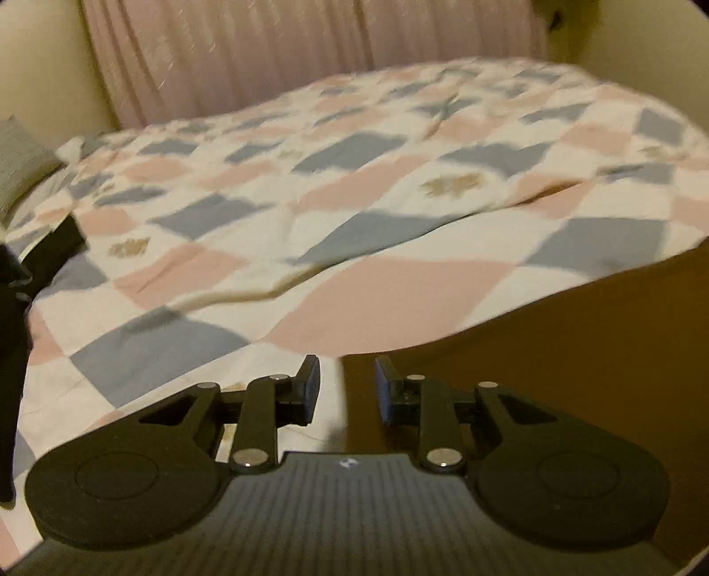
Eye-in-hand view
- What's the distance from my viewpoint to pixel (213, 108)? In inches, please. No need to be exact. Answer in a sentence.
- The depth of pixel (213, 108) is 59 inches.
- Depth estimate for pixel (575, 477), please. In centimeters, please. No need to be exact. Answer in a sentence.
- In camera coordinates, pixel (575, 477) has a depth of 4 centimeters.
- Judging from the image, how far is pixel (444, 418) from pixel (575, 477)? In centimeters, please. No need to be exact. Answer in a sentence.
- The distance of pixel (444, 418) from pixel (575, 477) is about 4 centimeters.
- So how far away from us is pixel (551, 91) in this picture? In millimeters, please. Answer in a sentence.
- Along the camera's viewing axis, pixel (551, 91) is 621 millimeters out.
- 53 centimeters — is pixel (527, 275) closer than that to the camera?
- yes
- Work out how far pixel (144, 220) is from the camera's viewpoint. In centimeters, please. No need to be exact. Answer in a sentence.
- The estimated depth of pixel (144, 220) from the camera is 48 centimeters.
